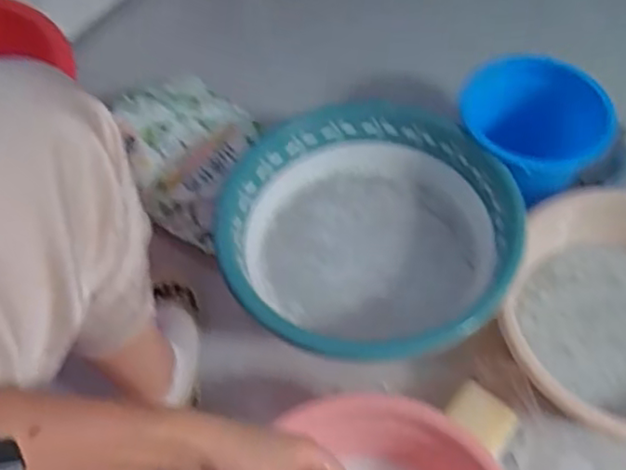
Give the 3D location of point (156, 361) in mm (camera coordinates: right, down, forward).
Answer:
(-158, 129, 672)

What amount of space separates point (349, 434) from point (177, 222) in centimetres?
39.6

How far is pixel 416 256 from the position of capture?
0.826 metres

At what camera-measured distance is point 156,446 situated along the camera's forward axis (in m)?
0.398

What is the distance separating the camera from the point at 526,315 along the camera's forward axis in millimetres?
794

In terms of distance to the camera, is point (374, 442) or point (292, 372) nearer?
point (374, 442)

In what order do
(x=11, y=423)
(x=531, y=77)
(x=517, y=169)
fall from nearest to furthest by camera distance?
1. (x=11, y=423)
2. (x=517, y=169)
3. (x=531, y=77)

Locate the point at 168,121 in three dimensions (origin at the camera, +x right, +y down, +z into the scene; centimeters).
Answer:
(-21.1, -16.8, 96.7)

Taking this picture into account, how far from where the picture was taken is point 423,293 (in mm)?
776

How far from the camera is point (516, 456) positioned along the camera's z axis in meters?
0.722

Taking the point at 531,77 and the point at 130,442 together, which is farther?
the point at 531,77

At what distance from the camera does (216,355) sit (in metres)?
0.871

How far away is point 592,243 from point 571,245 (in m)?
0.026

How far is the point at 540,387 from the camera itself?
2.239 ft

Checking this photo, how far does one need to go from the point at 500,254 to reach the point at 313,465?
1.407 feet

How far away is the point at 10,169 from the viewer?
429 millimetres

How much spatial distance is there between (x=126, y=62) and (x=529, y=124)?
42.34 inches

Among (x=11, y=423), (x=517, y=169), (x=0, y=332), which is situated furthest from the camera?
(x=517, y=169)

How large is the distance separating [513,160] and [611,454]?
0.365m

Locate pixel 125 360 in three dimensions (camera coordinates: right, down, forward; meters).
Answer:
(-0.176, 0.119, 0.625)

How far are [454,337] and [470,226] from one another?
7.66 inches

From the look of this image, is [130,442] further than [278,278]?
No

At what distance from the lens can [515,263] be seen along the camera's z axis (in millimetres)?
735
